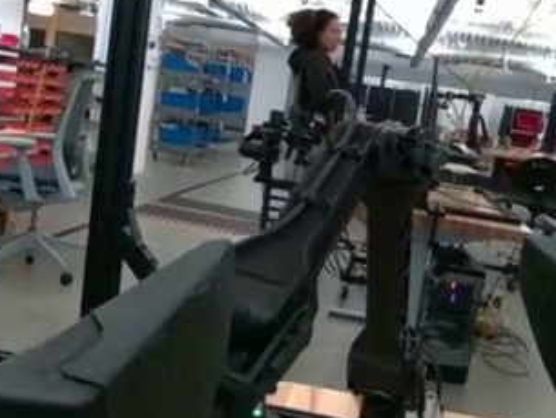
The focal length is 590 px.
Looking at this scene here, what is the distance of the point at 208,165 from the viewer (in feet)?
18.311

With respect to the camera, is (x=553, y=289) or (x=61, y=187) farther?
(x=61, y=187)

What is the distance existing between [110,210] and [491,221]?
1.679 meters

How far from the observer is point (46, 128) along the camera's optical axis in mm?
3573

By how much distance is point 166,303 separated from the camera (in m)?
0.079

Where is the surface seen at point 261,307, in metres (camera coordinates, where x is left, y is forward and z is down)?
(0.010, 0.391, 0.063)

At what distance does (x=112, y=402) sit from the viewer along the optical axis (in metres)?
0.063

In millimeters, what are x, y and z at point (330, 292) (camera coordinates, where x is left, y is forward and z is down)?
(-314, 3492, 485)

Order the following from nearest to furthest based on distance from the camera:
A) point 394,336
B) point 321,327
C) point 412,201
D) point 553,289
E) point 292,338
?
point 553,289, point 292,338, point 412,201, point 394,336, point 321,327

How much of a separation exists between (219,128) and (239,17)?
3.373ft

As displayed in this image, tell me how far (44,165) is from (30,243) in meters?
0.429

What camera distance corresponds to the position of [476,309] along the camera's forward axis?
101.65 inches

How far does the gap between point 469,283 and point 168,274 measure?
265.4 centimetres

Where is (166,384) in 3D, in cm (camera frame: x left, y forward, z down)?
(1.4, 7.8, 2.2)

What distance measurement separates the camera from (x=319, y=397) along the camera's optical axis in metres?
0.863

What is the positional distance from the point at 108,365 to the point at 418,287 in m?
2.146

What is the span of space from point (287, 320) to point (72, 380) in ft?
1.115

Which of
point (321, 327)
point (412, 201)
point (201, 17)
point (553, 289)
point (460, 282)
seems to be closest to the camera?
point (553, 289)

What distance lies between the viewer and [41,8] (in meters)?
5.015

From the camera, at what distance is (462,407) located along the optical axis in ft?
7.770

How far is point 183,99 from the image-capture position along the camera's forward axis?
5.424m

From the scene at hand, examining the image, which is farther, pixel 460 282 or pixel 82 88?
pixel 82 88

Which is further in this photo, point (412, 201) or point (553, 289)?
point (412, 201)
